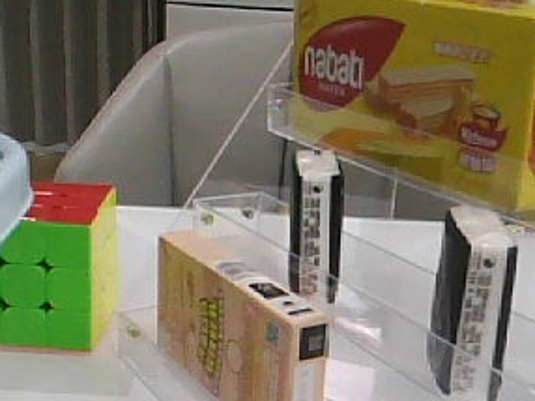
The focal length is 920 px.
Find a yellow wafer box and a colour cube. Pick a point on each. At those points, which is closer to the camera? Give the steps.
Yellow wafer box: pixel (438, 85), depth ≈ 46.9 cm
Colour cube: pixel (47, 263), depth ≈ 58.7 cm
Comparison: 46.9 < 58.7
Closer to the camera: yellow wafer box
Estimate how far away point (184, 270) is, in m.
0.555
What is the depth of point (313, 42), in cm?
55.4
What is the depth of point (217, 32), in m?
1.114
